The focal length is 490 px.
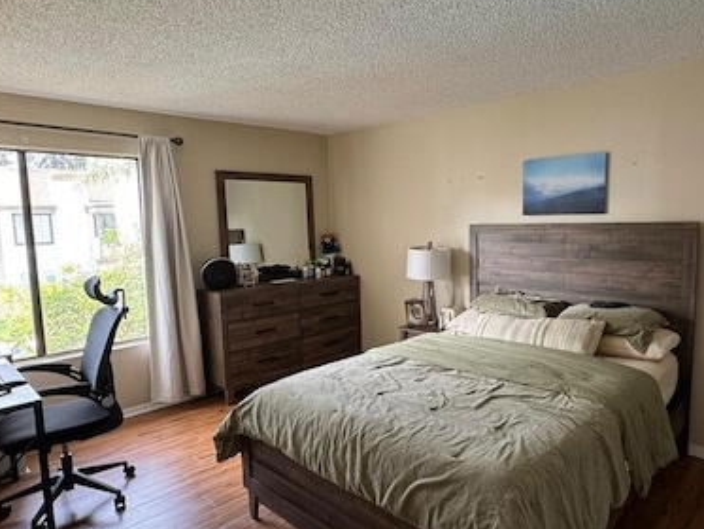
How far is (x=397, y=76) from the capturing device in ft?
10.1

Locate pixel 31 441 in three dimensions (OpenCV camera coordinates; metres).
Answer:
(-1.48, 0.83, 2.50)

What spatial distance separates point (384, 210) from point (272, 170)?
3.65ft

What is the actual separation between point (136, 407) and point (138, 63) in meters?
2.62

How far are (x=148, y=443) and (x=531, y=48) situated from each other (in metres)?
3.49

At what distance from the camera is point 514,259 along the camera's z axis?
355 cm

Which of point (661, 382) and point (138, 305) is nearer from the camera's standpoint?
point (661, 382)

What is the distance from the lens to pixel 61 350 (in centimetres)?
386

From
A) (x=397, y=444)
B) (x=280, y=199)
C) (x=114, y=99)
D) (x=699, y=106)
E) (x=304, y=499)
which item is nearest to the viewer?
(x=397, y=444)

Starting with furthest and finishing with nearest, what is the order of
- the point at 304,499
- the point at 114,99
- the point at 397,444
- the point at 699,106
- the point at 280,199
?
the point at 280,199 > the point at 114,99 > the point at 699,106 > the point at 304,499 > the point at 397,444

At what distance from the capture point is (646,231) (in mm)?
2851

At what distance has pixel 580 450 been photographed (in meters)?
1.71

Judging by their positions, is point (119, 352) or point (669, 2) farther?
point (119, 352)

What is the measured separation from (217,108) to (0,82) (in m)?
1.29

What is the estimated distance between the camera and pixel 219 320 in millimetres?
4070

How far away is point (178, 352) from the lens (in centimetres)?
418

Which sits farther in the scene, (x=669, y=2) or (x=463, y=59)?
(x=463, y=59)

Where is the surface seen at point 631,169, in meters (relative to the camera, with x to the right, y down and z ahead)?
(1.79, -0.60, 2.96)

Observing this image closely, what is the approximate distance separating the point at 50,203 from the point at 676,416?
14.4 ft

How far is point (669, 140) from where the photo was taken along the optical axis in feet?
9.14

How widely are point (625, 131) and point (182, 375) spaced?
379cm

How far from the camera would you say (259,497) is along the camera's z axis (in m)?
2.51

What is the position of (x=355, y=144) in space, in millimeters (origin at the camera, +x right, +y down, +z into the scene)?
(78, -1176, 4925)
